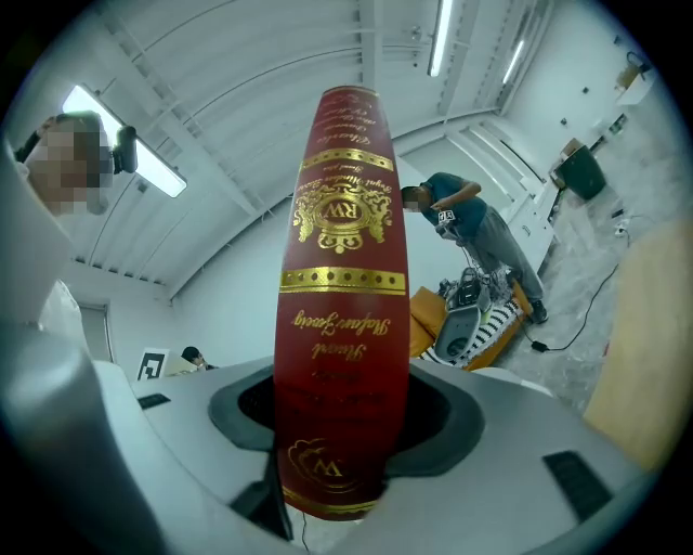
Q: distance between the spot at column 300, row 150 and the spot at column 456, row 320?
Options: 4.89 metres | 2.46 metres
2.46 metres
Am I right that the spot at column 446, row 356 is closer to the camera than the spot at column 251, row 188, or not?
Options: Yes | No
Yes
So how far is the spot at column 446, row 356 from the spot at column 251, row 188?
Options: 2.59 metres | 1.46 metres
2.59 metres
Looking at this photo, what's the depth of the spot at column 232, row 279?
Options: 3.94 metres | 2.72 metres | 1.88 metres | 1.30 metres
1.88 metres
